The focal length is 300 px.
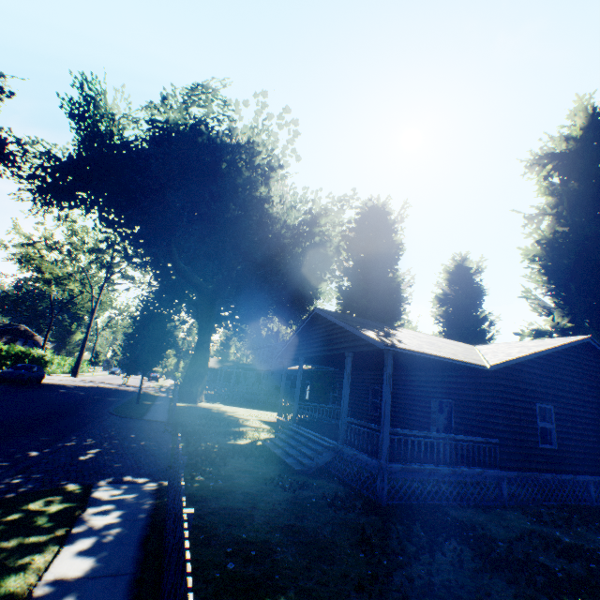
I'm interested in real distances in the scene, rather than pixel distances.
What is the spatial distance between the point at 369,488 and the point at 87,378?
49357mm

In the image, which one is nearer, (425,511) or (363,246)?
(425,511)

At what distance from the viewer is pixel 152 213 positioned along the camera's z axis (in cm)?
2811

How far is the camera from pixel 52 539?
4680mm

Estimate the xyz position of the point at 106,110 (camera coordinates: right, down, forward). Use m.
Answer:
(-18.25, -17.90, 28.28)

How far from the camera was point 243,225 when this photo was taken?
83.1 ft

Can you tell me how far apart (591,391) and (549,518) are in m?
6.93

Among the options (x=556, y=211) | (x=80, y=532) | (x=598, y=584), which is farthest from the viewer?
(x=556, y=211)

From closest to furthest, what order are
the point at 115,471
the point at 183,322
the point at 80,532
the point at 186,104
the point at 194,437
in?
the point at 80,532
the point at 115,471
the point at 194,437
the point at 186,104
the point at 183,322

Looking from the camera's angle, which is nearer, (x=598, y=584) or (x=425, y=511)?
(x=598, y=584)

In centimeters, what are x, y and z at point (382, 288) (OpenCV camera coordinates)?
(641, -91, 2319)

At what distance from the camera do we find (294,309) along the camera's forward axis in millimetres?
31625

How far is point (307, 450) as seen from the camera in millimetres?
11758

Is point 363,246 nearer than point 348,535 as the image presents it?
No

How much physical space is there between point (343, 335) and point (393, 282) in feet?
41.1

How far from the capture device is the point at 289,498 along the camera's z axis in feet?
26.6

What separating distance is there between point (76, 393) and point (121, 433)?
16358 mm

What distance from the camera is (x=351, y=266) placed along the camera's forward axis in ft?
90.1

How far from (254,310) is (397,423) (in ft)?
52.8

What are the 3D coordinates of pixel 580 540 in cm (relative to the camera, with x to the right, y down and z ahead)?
(751, 643, 802)

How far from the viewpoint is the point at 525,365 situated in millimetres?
12031

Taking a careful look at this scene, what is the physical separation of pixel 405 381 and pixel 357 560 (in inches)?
438

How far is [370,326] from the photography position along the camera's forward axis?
12.8 m
